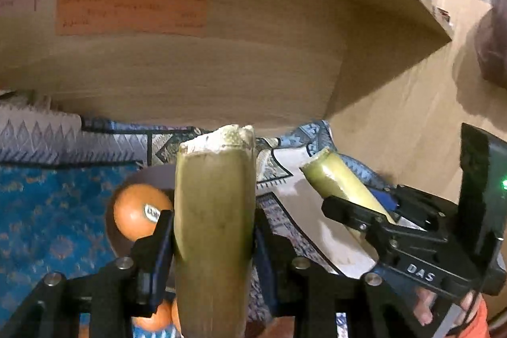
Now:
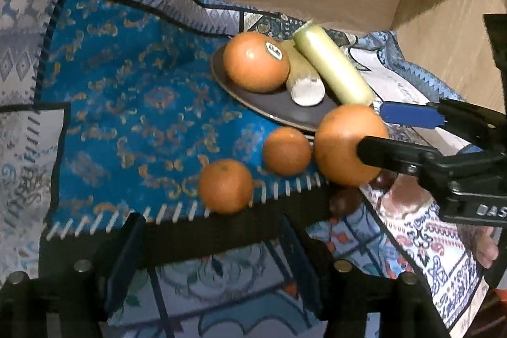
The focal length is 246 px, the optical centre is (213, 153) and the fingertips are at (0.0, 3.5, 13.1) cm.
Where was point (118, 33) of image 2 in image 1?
[24, 188]
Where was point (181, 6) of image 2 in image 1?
[82, 146]
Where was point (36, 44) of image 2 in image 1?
out of view
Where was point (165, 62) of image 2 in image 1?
[70, 203]
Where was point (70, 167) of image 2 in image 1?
[1, 302]
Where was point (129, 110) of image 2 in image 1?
[38, 261]
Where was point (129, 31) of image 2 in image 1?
[32, 186]
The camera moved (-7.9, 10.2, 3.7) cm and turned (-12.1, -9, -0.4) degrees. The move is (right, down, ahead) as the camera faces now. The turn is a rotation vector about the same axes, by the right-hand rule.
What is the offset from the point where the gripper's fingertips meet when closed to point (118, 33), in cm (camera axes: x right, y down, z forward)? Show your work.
Match in image 1: (24, 188)
Lens distortion: too large to triangulate
Depth by eye ≈ 19.8 cm
Right of the camera ≈ -8.9 cm
Down from the camera ≈ -11.2 cm
Offset = (right, down, depth) - fingertips = (-8.9, -11.2, 19.8) - (0.0, 3.5, 13.1) = (-8.9, -14.7, 6.7) cm
Between the fingers? no
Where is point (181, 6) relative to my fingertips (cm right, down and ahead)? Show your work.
Match in image 1: (82, 146)
Lens distortion: too large to triangulate
Depth by eye ≈ 24.7 cm
Right of the camera ≈ -3.7 cm
Down from the camera ≈ -17.0 cm
Offset = (right, down, depth) - fingertips = (-3.7, -17.0, 24.7) - (0.0, 3.5, 13.1) = (-3.7, -20.5, 11.6) cm
Between the fingers? no
